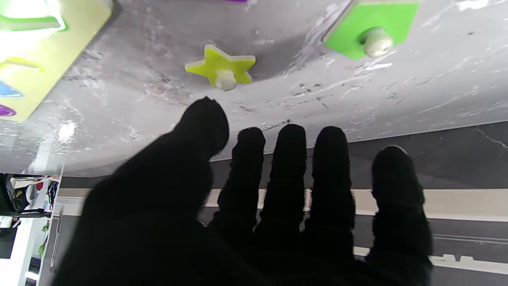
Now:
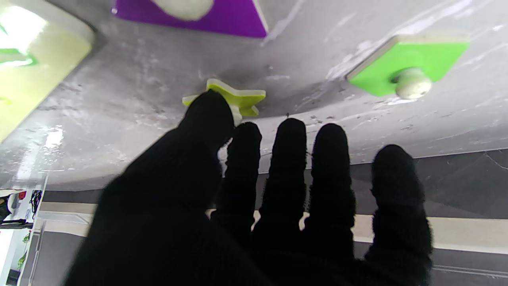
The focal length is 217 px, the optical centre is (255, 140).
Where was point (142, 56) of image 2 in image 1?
[150, 23]
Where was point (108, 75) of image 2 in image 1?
[123, 42]
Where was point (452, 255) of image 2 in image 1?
[443, 224]
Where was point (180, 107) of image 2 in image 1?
[183, 76]
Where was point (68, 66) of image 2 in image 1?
[92, 32]
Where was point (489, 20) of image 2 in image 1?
out of view
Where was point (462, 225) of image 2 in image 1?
[453, 196]
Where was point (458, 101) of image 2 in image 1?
[431, 64]
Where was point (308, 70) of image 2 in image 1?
[288, 34]
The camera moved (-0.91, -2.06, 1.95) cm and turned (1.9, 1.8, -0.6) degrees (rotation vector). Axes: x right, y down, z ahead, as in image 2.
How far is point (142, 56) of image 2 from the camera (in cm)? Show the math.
In image 1: (150, 23)
Lens distortion: small
With the camera's turn undone = (150, 23) rotated by (-1.9, -1.8, 0.6) degrees = (145, 29)
Shift in y = 29 - 56 = -27 px
Pixels from centre = 29 - 140 = -111 px
Depth = (focal length * move down - pixels from centre * move ahead) / shift = (217 * (-2.06) - (-111) * 1.95) / (-27) = (-447.02 - (-216.45)) / (-27) = -230.57 / (-27) = 8.5 cm
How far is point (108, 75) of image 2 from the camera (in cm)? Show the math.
In image 1: (123, 42)
Lens distortion: small
With the camera's turn undone = (123, 42) rotated by (-1.9, -1.8, 0.6) degrees = (117, 47)
Shift in y = 47 - 75 = -28 px
Pixels from centre = 47 - 140 = -93 px
Depth = (focal length * move down - pixels from centre * move ahead) / shift = (217 * (-2.06) - (-93) * 1.95) / (-28) = (-447.02 - (-181.35)) / (-28) = -265.67 / (-28) = 9.5 cm
